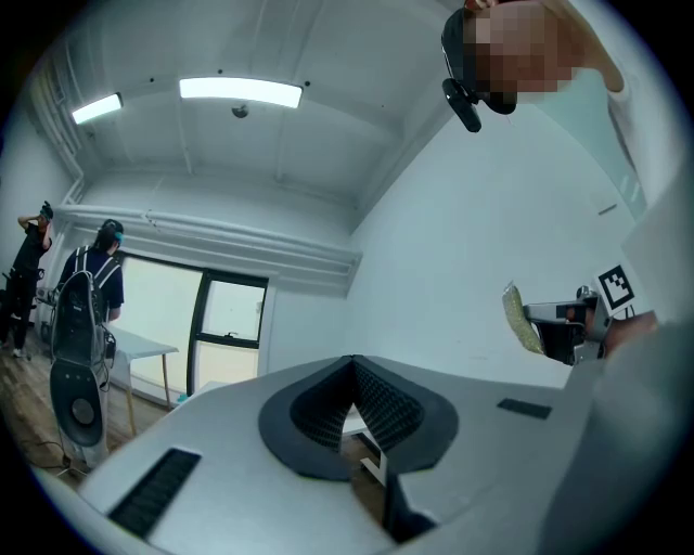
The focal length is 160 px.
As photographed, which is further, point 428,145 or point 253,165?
point 253,165

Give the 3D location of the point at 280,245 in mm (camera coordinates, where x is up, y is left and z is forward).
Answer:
(339, 758, 1708)

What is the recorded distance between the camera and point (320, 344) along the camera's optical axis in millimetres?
1894

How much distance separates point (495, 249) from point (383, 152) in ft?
6.448

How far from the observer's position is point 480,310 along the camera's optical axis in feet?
1.985

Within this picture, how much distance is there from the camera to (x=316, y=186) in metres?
2.347

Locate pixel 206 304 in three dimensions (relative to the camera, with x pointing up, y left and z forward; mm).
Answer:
(-357, 1825, 1695)

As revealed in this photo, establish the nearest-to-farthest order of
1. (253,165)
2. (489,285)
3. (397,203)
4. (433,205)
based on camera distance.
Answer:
(489,285) → (433,205) → (397,203) → (253,165)

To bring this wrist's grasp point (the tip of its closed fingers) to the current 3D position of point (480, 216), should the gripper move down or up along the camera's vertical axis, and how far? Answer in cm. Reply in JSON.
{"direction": "up", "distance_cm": 34.8}

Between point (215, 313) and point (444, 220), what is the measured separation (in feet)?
8.390

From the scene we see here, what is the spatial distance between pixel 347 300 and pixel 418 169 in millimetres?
1639

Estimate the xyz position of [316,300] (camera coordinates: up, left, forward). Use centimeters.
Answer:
(-31.0, 41.6, 202.2)

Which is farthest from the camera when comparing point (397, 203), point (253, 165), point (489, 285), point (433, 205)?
point (253, 165)

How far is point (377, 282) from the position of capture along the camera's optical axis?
148.8 cm

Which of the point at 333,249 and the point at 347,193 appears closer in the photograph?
the point at 333,249

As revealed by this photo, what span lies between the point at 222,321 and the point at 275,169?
7.225ft

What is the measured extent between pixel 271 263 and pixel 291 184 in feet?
4.075

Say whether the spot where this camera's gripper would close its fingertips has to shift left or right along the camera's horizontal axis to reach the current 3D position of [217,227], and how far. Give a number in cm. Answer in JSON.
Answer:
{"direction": "left", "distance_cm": 129.1}

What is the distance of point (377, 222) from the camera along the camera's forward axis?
166.2 cm

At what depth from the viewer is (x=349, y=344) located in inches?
71.31

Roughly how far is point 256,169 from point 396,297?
2550 millimetres

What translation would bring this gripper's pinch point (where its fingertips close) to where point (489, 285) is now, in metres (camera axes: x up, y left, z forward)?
(0.012, -0.604, 0.476)

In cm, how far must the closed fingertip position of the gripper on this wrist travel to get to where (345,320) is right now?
201.2

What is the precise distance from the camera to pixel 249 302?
192.3 cm

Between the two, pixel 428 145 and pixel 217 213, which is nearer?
pixel 428 145

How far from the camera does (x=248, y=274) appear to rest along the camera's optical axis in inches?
76.05

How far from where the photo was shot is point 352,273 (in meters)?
2.076
